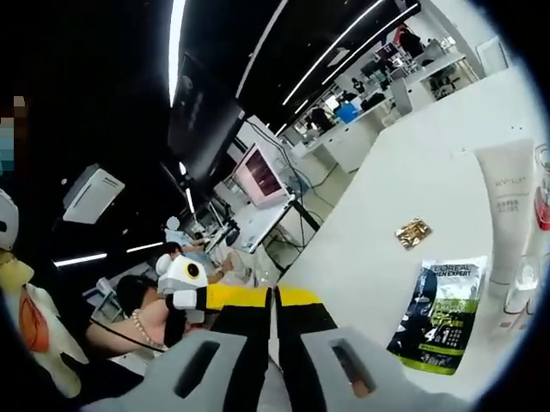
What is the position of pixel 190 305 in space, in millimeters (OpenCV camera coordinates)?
(-90, 108, 163)

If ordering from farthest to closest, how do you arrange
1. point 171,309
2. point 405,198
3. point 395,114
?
point 395,114 > point 405,198 > point 171,309

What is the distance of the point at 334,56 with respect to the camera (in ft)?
12.851

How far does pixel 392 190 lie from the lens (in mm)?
434

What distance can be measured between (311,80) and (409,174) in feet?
18.396

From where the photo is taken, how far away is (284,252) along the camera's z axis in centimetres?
240.6

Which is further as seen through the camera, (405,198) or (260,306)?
(405,198)

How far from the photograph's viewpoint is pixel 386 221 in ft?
1.207

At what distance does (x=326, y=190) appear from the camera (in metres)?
3.210

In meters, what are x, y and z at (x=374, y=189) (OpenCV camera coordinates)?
(0.329, -0.057, 0.522)

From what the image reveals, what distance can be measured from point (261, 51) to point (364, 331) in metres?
3.803

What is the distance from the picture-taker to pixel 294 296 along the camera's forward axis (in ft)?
0.302

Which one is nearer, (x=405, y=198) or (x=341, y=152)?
(x=405, y=198)

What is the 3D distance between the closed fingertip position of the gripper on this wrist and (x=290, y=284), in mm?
382

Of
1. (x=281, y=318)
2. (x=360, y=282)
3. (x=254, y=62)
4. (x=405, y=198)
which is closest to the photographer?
(x=281, y=318)

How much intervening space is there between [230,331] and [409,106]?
2.080 metres

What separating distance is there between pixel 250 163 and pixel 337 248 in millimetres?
484

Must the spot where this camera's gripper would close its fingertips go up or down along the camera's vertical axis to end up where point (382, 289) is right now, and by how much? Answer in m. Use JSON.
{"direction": "down", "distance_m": 0.085}

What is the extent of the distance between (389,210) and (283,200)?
400 mm

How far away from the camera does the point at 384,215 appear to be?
38.9cm

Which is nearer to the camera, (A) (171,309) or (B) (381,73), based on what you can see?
(A) (171,309)

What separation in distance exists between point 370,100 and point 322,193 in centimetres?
183.8

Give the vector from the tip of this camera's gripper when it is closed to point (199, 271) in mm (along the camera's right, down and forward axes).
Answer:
(-128, 49, 137)

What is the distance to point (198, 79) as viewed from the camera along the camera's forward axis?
0.471m

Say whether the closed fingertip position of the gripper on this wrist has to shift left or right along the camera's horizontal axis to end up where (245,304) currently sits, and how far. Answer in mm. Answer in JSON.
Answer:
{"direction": "left", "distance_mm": 25}

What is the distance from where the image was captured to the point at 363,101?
2.095m

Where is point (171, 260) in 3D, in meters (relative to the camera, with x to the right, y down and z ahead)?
(-0.167, 0.089, 0.259)
